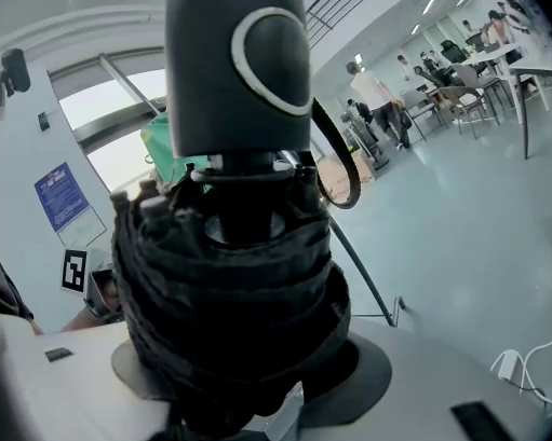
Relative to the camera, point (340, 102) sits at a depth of 3.5 m.
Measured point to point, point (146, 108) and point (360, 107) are 4.2 m apart.
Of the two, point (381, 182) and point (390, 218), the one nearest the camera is point (390, 218).
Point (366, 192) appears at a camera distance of 2.4 m.
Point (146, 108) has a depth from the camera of 1.4 m.
